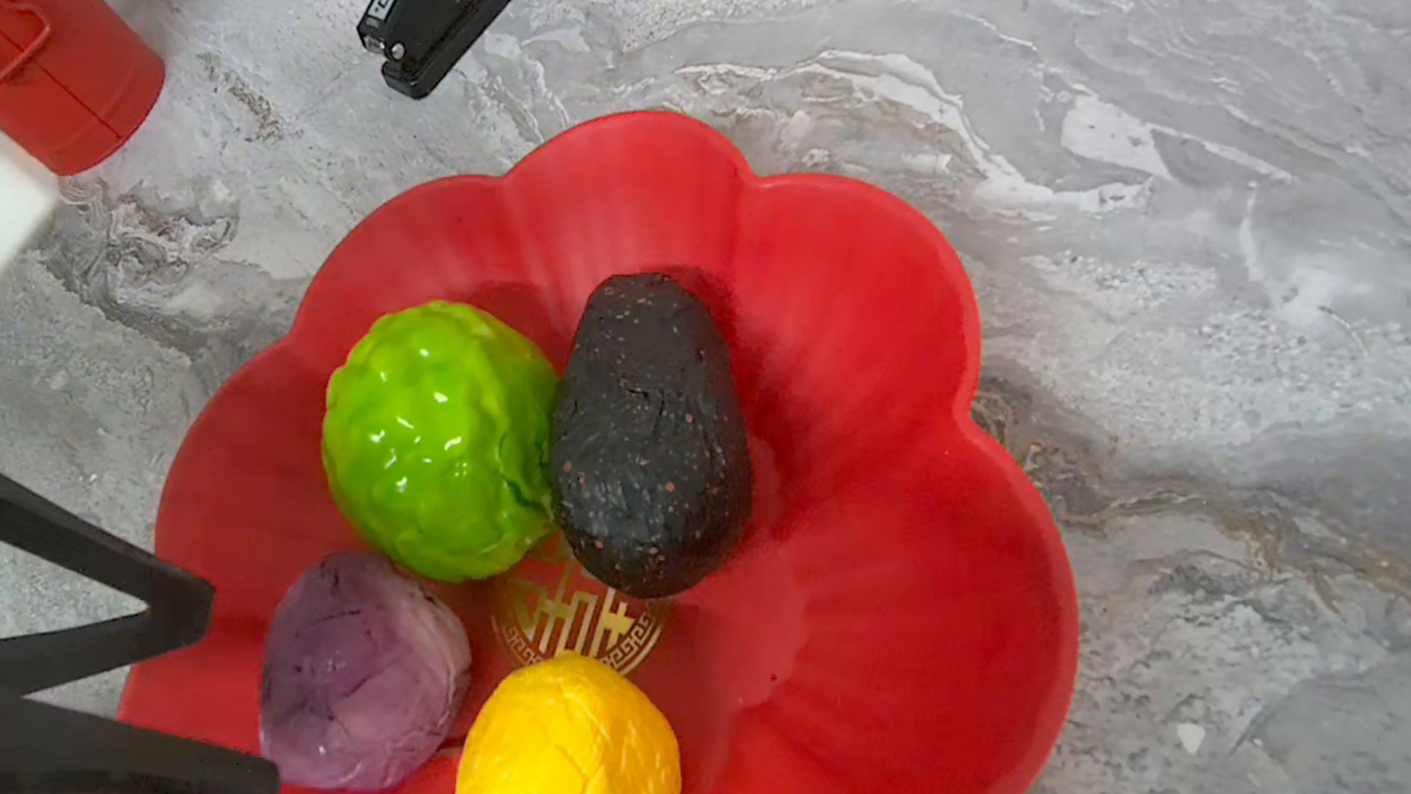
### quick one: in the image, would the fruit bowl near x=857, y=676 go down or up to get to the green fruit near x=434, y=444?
Up.

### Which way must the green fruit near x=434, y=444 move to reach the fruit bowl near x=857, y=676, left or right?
Right.

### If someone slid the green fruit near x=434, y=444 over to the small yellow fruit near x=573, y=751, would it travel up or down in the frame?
Down.

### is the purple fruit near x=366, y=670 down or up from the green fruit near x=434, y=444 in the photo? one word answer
Down.

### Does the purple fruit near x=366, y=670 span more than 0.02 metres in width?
Yes.

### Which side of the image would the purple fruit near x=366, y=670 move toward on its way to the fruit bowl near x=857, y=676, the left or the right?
Right.

